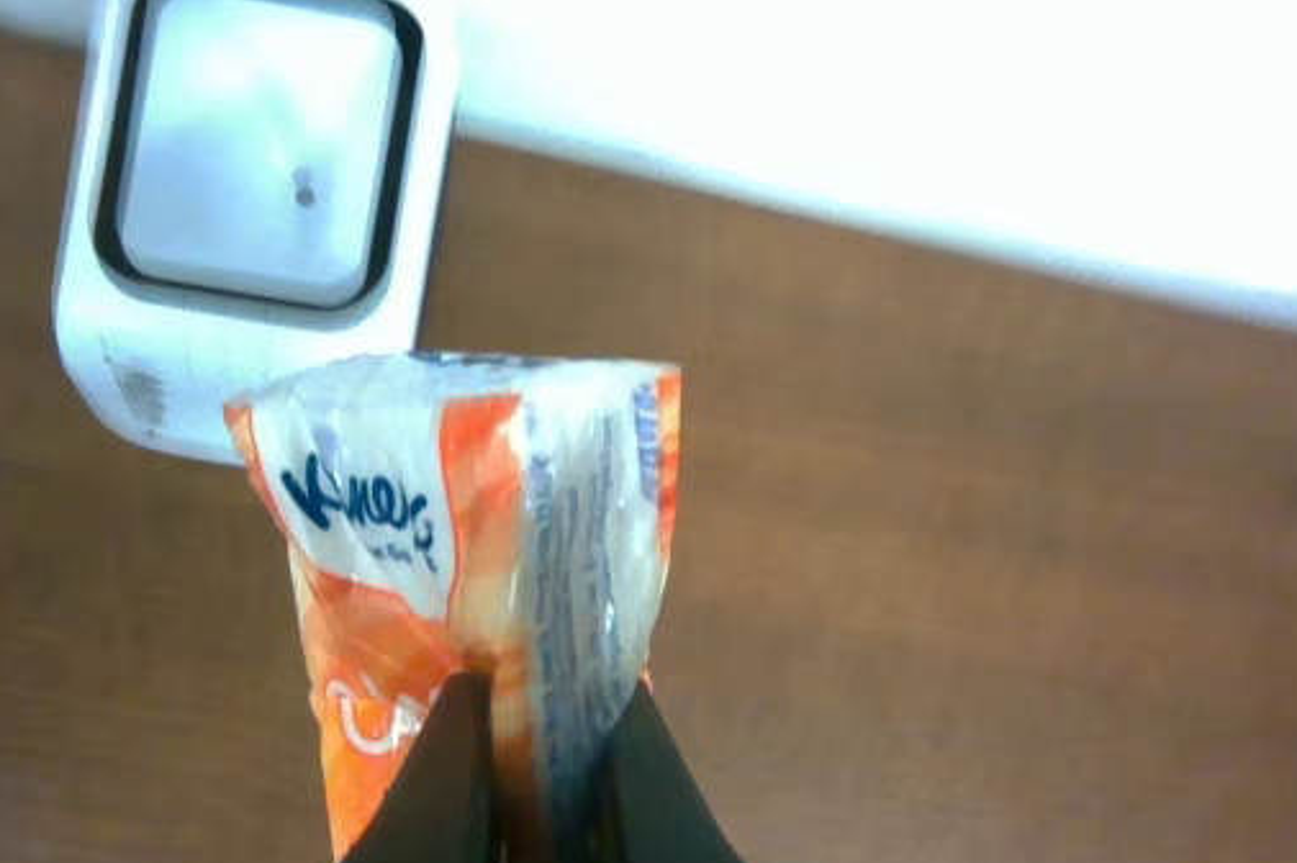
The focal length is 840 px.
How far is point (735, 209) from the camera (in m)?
0.309
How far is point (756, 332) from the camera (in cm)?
29.3
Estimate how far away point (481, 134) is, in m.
0.306
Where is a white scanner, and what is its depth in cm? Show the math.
Location: (270, 68)
Edges: (71, 179), (432, 234)
Span in the image = √((432 − 71)² + (234 − 179)²) = 365 px
Physical span ≈ 9.0 cm
Distance = focal length × physical span ÷ span in the image = 840 × 9.0 ÷ 365 = 20.7 cm
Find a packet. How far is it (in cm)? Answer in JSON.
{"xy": [463, 473], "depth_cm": 7.9}
